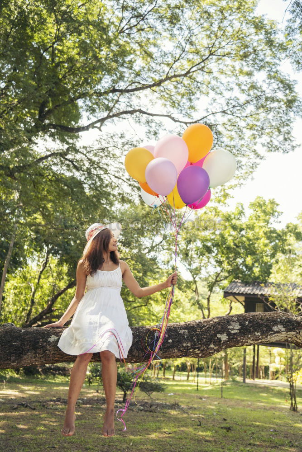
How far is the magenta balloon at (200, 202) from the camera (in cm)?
456.2
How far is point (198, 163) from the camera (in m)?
4.602
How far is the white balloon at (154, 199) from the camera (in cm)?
495.7
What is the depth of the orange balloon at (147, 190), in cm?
472.3
